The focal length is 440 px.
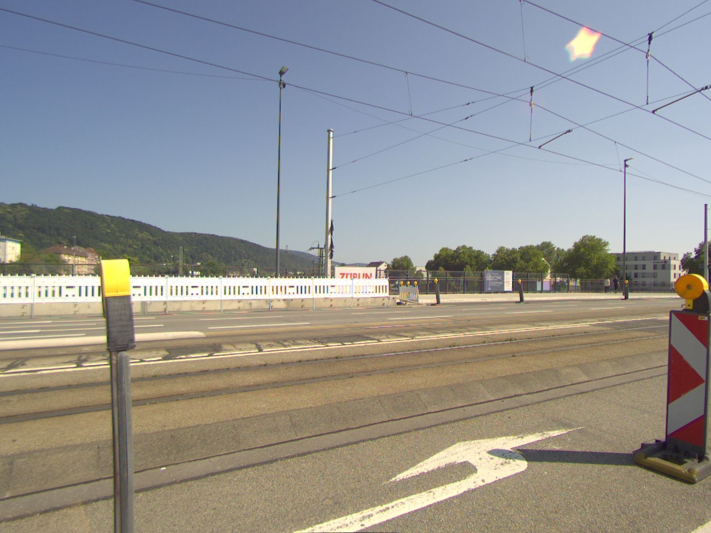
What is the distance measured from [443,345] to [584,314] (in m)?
8.15

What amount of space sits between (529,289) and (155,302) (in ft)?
105

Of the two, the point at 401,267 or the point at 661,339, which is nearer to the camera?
the point at 661,339

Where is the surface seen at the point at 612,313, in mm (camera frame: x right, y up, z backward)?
(8098, -1439, -13827)

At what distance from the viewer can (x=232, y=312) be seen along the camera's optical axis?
652 inches

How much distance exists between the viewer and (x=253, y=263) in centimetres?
2787

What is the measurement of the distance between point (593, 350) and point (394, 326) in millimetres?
4280

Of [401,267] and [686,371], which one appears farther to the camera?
[401,267]

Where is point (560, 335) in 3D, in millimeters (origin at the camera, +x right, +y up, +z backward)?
(4224, -1367, -9016)

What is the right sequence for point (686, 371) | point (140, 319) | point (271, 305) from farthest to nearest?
1. point (271, 305)
2. point (140, 319)
3. point (686, 371)

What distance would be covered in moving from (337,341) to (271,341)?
1203 mm

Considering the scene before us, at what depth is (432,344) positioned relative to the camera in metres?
7.73

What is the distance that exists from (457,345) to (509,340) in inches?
54.5

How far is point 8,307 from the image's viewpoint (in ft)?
48.6

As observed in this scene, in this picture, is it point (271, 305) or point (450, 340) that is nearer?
point (450, 340)

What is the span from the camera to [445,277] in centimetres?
3593

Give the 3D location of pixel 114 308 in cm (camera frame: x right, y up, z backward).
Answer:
(-909, -154, -1647)

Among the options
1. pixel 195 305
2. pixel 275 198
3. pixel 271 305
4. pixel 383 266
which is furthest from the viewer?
pixel 383 266

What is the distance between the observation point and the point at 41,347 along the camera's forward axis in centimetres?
716

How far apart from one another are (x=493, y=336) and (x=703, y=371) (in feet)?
10.8

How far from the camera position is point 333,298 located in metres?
21.4

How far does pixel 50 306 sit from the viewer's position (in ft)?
50.6

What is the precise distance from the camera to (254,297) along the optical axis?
1938cm
